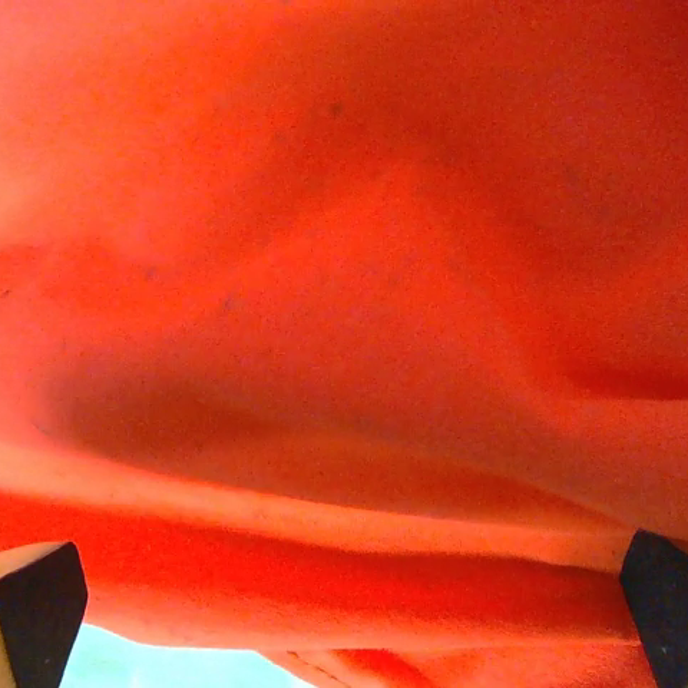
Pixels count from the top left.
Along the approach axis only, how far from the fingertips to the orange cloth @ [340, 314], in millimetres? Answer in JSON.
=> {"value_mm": 19}
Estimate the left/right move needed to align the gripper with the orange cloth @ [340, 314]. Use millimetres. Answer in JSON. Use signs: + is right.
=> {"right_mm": -3}
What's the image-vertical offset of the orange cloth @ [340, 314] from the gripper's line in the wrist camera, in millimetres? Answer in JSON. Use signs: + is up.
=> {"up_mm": 37}
